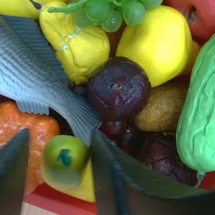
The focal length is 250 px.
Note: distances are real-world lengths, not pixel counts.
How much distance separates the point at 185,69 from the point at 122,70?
0.069 meters

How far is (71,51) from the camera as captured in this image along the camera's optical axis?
22.3cm

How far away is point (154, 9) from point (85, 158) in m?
0.151

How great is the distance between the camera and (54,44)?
21.7cm

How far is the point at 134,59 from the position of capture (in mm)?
225

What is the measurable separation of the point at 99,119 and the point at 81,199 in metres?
0.074

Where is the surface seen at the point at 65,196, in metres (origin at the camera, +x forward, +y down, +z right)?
(0.230, 0.084, -0.040)

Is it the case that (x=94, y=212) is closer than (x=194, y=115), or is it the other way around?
(x=194, y=115)

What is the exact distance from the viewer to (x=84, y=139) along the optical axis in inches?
8.51

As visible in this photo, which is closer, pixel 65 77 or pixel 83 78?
pixel 65 77

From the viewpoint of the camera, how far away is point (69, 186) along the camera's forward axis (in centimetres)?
13.5

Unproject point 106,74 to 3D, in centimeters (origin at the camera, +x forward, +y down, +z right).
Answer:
(19.9, -2.6, -0.2)

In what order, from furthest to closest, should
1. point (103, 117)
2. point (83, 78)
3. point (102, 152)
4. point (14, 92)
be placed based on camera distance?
point (83, 78) > point (103, 117) > point (14, 92) > point (102, 152)

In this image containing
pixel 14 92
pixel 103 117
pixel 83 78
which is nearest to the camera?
pixel 14 92

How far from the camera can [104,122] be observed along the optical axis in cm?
22.7

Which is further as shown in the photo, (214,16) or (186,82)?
(186,82)

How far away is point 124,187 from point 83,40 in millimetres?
169

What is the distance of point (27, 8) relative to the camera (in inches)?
8.33

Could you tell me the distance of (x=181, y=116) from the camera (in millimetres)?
212

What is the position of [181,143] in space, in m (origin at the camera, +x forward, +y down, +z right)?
(0.207, 0.029, 0.056)

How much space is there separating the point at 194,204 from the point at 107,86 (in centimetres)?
15.7

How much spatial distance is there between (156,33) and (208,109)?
7.5 cm

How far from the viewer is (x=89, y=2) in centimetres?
18.3
